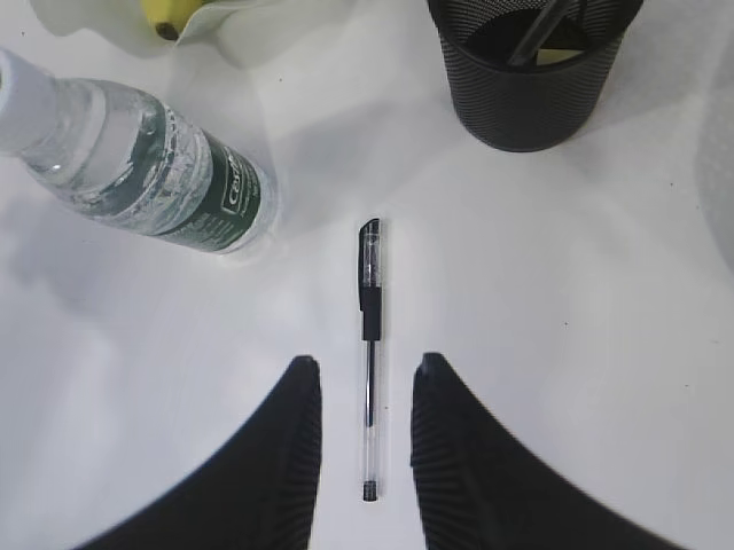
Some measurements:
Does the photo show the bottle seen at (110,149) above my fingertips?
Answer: Yes.
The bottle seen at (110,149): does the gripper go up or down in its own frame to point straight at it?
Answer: You'd move up.
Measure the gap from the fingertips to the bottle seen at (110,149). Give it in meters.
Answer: Distance is 0.149 meters.
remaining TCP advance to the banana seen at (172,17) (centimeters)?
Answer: Approximately 24.9 centimeters.
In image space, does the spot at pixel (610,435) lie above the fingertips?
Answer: No.
